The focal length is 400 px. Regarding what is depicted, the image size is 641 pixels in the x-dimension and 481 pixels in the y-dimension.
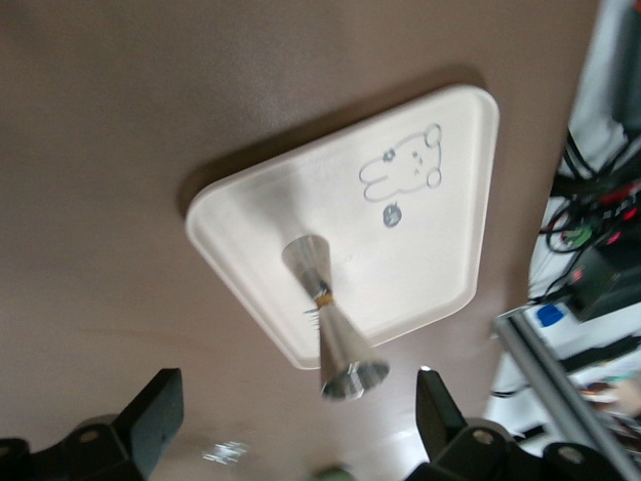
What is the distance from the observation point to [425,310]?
1.560 feet

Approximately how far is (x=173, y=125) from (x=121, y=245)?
100 mm

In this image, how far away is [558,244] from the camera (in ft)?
1.494

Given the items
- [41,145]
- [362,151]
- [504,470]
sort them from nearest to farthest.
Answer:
[504,470]
[41,145]
[362,151]

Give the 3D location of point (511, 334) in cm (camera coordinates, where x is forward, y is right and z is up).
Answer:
(53.4, 26.0, -12.8)

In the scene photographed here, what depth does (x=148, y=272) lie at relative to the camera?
0.295m

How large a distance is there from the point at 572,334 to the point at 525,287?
1.126 ft

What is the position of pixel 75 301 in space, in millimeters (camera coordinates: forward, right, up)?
(294, -182, -45)

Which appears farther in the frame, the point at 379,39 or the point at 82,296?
the point at 82,296

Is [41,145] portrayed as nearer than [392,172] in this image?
Yes

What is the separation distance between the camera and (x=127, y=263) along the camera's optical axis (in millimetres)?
283

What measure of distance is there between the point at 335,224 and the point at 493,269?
9.29 inches

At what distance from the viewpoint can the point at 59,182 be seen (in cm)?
22.4

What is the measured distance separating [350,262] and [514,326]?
1.029 feet

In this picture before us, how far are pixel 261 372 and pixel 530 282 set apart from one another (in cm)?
35.6

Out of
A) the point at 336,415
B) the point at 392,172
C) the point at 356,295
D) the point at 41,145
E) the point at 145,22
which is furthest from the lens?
the point at 336,415

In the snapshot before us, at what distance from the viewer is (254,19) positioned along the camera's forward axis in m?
0.192

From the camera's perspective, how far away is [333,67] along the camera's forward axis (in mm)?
221

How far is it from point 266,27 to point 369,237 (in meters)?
0.190

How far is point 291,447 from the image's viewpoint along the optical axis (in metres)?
0.733

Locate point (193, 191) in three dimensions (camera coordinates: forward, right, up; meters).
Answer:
(0.255, -0.081, 0.031)

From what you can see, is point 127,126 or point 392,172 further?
point 392,172

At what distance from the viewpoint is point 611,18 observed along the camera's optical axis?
25.5 centimetres
